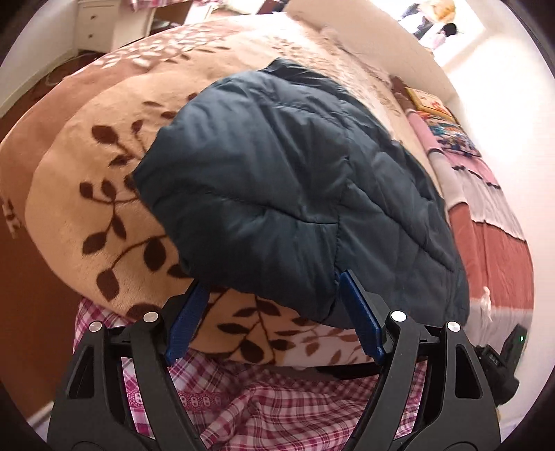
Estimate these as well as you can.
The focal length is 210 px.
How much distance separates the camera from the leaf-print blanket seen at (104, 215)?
Roughly 12.8 centimetres.
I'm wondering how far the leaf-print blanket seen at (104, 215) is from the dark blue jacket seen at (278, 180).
Roughly 13.9 centimetres.
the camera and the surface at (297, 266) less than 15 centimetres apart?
Yes.
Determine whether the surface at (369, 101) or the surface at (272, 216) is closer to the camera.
The surface at (272, 216).
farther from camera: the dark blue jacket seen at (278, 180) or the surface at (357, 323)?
The dark blue jacket seen at (278, 180).
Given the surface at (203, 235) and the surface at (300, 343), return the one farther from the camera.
The surface at (300, 343).
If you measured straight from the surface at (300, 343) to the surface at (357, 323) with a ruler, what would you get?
Roughly 15.6 centimetres.
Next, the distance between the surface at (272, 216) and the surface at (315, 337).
Roughly 18.1 centimetres.
